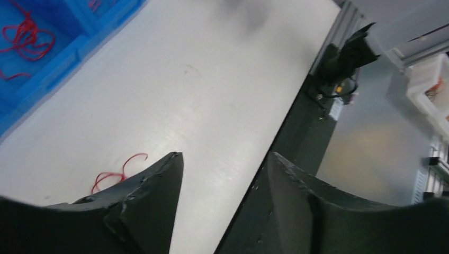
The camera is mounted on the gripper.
Input: For alignment with the blue bin at column 81, row 23, what lateral step should the arm take (mm)? No need to be exact.
Output: 207 mm left
Input: Project the fingertip-to-blue bin at column 81, row 23 vector onto the approach axis: how long is it (mm)? No need to be exact.
Output: 239 mm
